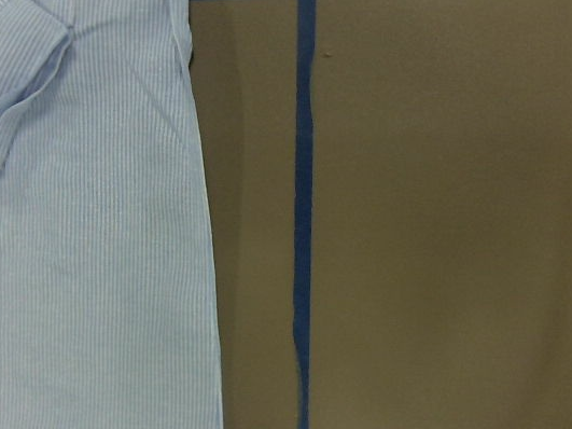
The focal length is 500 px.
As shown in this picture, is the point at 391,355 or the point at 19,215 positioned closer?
the point at 391,355

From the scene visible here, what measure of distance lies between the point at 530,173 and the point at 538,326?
81mm

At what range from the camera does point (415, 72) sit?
0.265m

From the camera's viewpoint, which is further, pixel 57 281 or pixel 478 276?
pixel 57 281

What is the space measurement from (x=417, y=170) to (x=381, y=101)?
0.137 feet

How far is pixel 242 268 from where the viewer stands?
28.3 centimetres

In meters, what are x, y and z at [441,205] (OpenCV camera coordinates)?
(0.083, -0.005, 0.266)

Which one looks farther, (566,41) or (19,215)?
(19,215)

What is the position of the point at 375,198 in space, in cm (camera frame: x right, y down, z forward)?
(4.9, -0.8, 27.1)

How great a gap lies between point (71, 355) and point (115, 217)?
0.291ft

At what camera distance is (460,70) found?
0.262 m

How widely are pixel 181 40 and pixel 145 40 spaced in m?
0.030

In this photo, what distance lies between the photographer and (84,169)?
292 millimetres

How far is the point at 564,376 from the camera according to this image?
0.261 meters

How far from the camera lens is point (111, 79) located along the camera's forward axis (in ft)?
0.939

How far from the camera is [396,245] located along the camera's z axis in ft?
0.887

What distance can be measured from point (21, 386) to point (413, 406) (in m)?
0.236

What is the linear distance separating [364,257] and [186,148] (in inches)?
4.55

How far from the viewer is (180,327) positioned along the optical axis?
0.285 meters

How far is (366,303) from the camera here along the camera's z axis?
274mm

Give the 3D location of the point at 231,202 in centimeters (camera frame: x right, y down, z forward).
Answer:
(-3.1, -0.7, 28.2)
